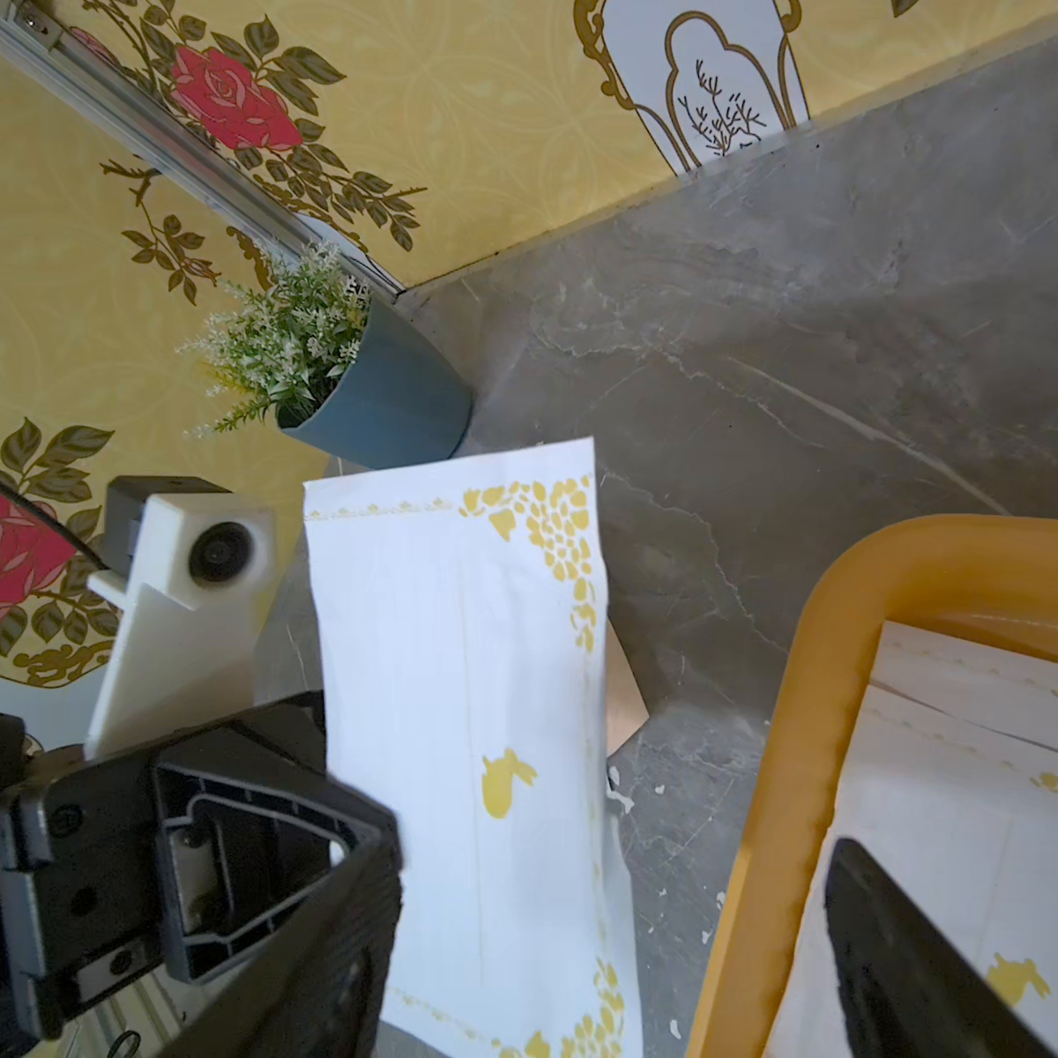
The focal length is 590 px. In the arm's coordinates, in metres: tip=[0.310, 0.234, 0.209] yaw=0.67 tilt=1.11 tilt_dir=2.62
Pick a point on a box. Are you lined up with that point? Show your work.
Box: pixel (1011, 559)
Where the gripper would land if it went straight down: (903, 892)
Gap right in the image: about 0.069 m
Gap up in the image: about 0.096 m
Image right, in the arm's axes = (cos(yaw), sin(yaw)) = (cos(0.67), sin(0.67)) = (0.784, 0.621)
Image up, in the arm's axes = (-sin(yaw), cos(yaw)) = (-0.621, 0.784)
Move = gap right * image right + gap up * image up = 0.069 * (0.784, 0.621) + 0.096 * (-0.621, 0.784) = (-0.006, 0.118) m
Target = tip + move = (0.310, 0.234) + (-0.006, 0.118) = (0.304, 0.352) m
Distance to move = sqrt((-0.006)^2 + 0.118^2) = 0.118 m
Lined up (within 0.02 m)? 0.118 >= 0.02, so no
